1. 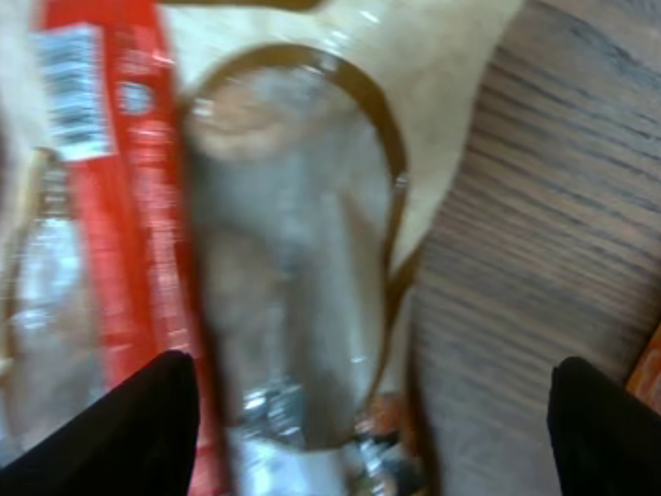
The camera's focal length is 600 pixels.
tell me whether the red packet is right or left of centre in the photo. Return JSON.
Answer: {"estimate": "left"}
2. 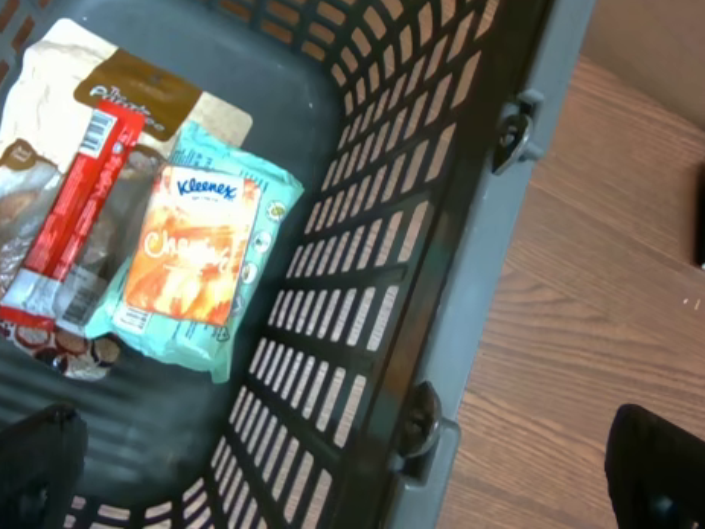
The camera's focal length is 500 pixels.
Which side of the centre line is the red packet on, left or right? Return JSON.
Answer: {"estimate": "left"}
